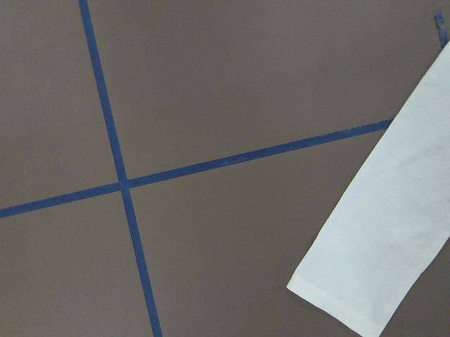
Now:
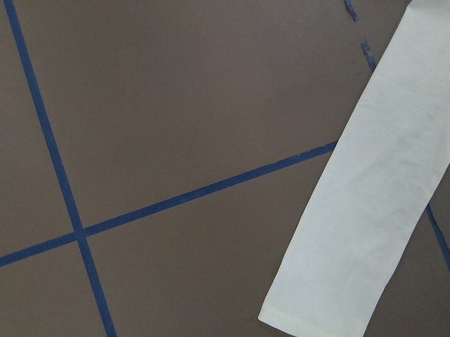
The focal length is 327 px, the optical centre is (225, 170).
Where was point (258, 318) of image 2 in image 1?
[286, 287]
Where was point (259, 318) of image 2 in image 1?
[288, 287]
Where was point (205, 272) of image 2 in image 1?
[240, 236]
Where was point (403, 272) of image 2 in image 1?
[442, 262]
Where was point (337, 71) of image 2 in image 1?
[403, 44]
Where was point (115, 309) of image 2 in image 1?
[151, 260]
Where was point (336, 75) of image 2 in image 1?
[401, 48]
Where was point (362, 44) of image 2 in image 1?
[436, 16]
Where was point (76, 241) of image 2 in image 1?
[119, 191]
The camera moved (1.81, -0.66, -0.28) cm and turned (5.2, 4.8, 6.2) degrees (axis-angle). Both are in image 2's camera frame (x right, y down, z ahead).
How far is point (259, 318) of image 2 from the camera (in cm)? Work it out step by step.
Match in image 1: (288, 287)
Lens distortion: small
Without the rotation = (288, 287) rotated by (-5.2, -4.8, -6.2) degrees = (276, 313)
Shift in x = 276 − 259 = 17 px
Pixels from centre = 276 − 225 = 51 px
Depth = (focal length × move right − pixels from centre × move ahead) / shift = (327 × 1.81 − 51 × (-0.28)) / 17 = (591.87 − (-14.28)) / 17 = 606.15 / 17 = 35.7 cm
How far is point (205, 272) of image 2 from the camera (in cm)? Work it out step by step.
Match in image 1: (240, 236)
Lens distortion: small
Without the rotation = (240, 236) rotated by (-5.2, -4.8, -6.2) degrees = (221, 267)
Shift in x = 221 − 205 = 16 px
Pixels from centre = 221 − 225 = -4 px
Depth = (focal length × move right − pixels from centre × move ahead) / shift = (327 × 1.81 − (-4) × (-0.28)) / 16 = (591.87 − 1.12) / 16 = 590.75 / 16 = 36.9 cm
